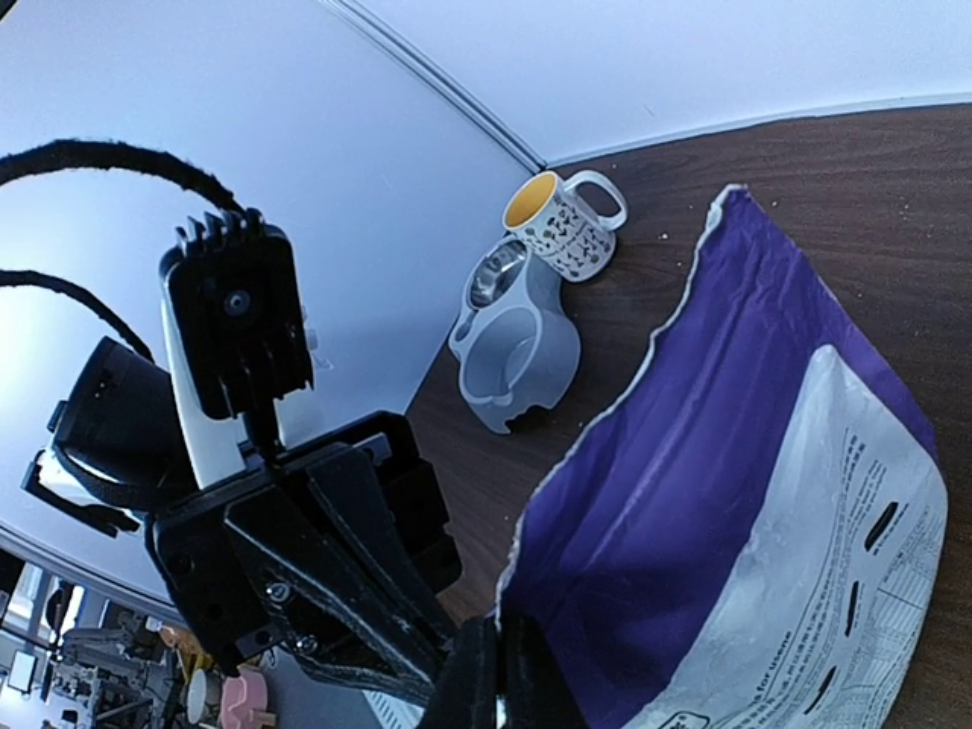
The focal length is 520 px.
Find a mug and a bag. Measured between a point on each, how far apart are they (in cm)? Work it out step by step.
Mug: at (549, 216), depth ≈ 55.6 cm
Bag: at (723, 561), depth ≈ 8.7 cm
Difference across the image ≈ 20.0 cm
Depth difference = 55.6 - 8.7 = 46.9 cm
Straight-line distance = √(difference across the image² + depth difference²) = √(20.0² + 46.9²) = 51.0 cm
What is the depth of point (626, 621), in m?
0.088
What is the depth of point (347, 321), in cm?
80.0
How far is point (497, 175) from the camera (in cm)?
91.2
